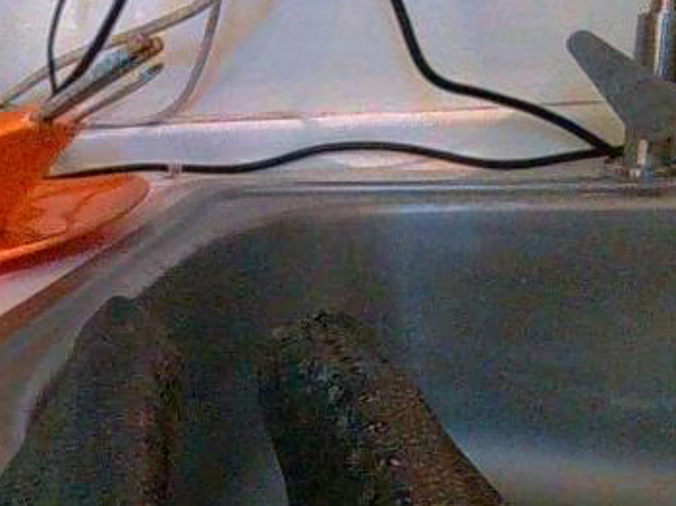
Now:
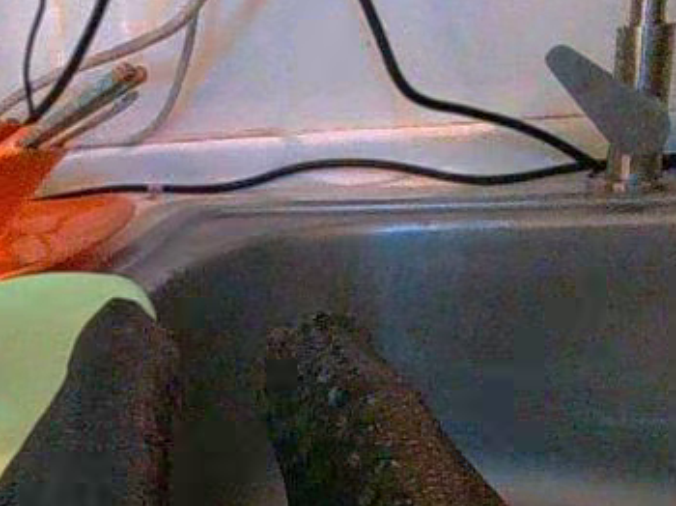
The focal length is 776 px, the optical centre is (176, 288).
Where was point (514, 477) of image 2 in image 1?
[523, 455]
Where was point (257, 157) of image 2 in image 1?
[277, 139]
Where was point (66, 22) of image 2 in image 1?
[92, 1]
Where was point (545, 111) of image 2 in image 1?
[562, 96]
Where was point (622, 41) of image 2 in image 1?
[642, 28]
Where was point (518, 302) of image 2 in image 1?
[532, 283]
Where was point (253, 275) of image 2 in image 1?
[273, 251]
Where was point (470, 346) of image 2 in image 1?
[483, 326]
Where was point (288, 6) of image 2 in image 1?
out of view
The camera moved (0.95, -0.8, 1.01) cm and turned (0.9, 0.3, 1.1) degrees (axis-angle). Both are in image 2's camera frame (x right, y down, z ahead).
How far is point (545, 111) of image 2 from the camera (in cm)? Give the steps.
Same point in image 1: (562, 96)
Lens distortion: small
Without the rotation = (562, 96) rotated by (-0.9, -0.3, -1.1) degrees = (552, 102)
Shift in y = 102 - 111 = -9 px, too small to triangulate
Estimated depth: about 48.3 cm
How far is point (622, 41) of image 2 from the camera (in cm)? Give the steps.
Same point in image 1: (642, 28)
Lens distortion: small
Without the rotation = (642, 28) rotated by (-0.9, -0.3, -1.1) degrees = (629, 34)
Shift in x = 629 - 622 = 7 px, too small to triangulate
Estimated depth: about 42.4 cm
